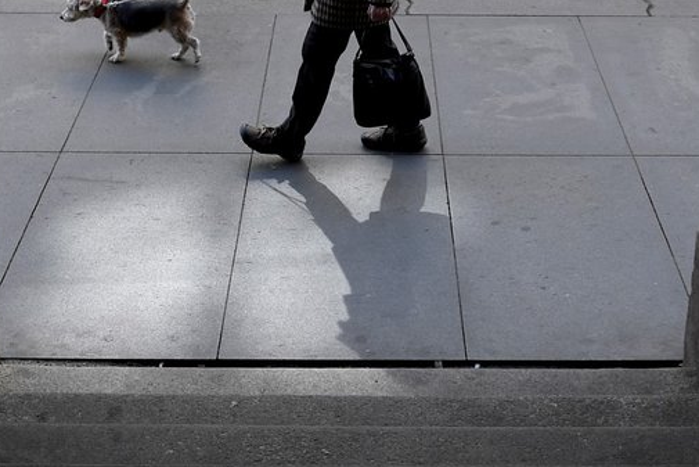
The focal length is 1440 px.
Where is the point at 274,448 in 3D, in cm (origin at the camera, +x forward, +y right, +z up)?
(423, -22, -63)

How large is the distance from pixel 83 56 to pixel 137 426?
4966 mm

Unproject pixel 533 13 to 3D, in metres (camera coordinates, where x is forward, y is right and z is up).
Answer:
(9.56, 1.23, 1.47)

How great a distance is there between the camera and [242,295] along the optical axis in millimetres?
6375

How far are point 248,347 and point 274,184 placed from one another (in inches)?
59.0

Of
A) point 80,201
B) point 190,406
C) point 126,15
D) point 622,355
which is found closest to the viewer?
point 190,406

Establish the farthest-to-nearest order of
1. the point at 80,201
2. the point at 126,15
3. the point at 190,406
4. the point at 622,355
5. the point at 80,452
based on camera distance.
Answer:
the point at 126,15, the point at 80,201, the point at 622,355, the point at 190,406, the point at 80,452

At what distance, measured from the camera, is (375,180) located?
740 cm

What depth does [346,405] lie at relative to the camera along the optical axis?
4932 mm

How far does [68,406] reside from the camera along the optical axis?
4.88m

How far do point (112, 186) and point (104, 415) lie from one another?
2.65 meters

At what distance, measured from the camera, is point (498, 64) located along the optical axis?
28.7 feet

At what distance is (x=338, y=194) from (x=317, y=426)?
9.69 feet

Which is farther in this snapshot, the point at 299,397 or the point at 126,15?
the point at 126,15

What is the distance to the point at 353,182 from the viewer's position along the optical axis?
739cm

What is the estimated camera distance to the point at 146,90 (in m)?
8.43

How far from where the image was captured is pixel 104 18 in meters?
8.65

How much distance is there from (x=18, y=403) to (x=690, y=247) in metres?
3.36

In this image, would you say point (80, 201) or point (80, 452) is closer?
point (80, 452)

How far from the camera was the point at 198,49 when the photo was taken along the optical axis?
344 inches

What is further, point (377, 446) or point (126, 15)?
point (126, 15)

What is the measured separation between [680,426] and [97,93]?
4681 mm

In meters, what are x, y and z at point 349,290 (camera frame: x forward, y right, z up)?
(6.44, 0.00, -0.25)
